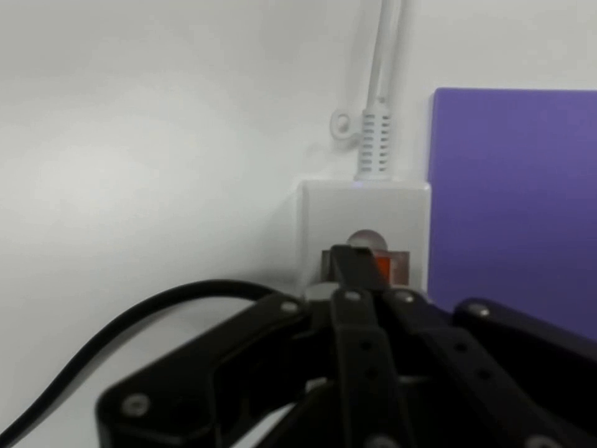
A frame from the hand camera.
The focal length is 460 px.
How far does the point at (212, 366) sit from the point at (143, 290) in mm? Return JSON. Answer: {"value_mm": 122}
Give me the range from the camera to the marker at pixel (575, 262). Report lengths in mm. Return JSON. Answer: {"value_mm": null}
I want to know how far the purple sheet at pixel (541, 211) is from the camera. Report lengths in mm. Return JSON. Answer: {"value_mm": 212}
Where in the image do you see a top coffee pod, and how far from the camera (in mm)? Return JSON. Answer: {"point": null, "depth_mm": null}
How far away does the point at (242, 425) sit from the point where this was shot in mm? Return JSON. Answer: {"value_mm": 105}
